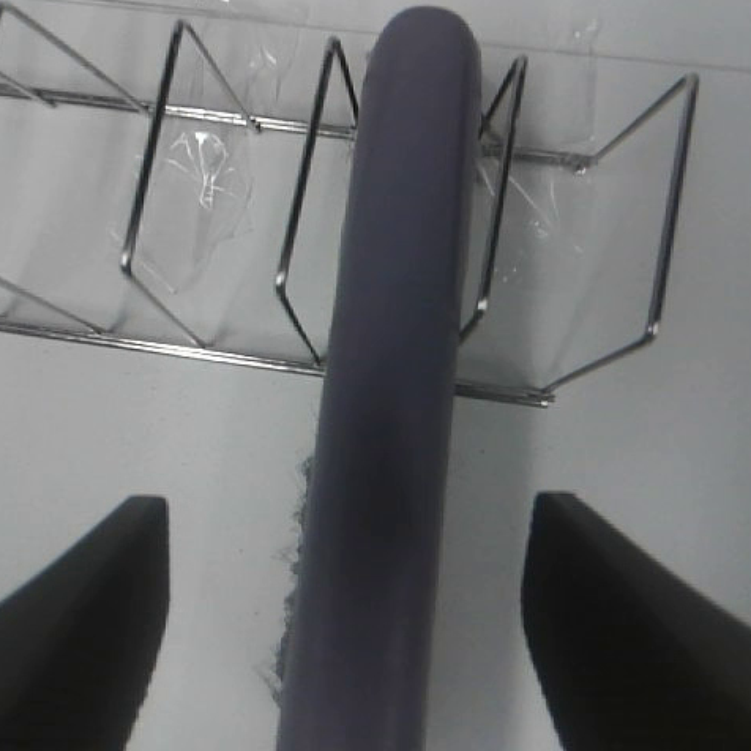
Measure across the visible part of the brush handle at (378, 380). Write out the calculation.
Physical span: about 2.7 cm
Endpoints: (327, 376), (453, 388)
Apparent span = sqrt((453 - 327)^2 + (388 - 376)^2) = 127 px
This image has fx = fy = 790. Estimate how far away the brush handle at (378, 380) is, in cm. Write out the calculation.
Depth = focal length * physical span / apparent span = 790 * 2.7 / 127 = 16.8 cm
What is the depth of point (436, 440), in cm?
16.4
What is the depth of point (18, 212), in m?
0.275
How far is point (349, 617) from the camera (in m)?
0.155
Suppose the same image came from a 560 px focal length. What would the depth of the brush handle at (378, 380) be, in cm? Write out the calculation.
Depth = focal length * physical span / apparent span = 560 * 2.7 / 127 = 11.9 cm
